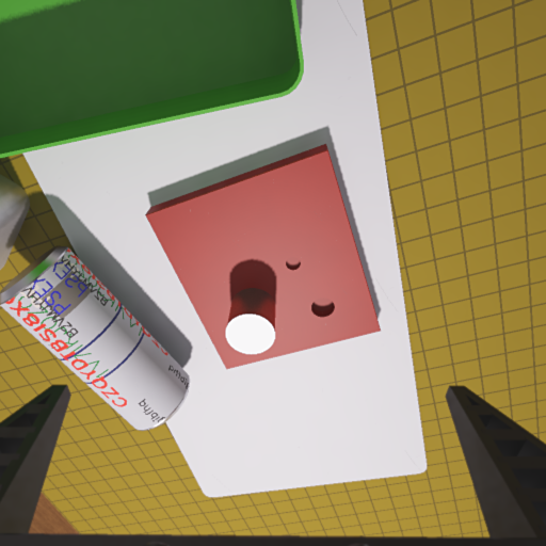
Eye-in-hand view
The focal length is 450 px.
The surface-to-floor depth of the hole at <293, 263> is 3 mm.
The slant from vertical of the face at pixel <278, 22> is 90 deg.
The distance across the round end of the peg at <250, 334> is 30 mm.
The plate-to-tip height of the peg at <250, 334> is 30 mm.
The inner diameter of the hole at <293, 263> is 9 mm.
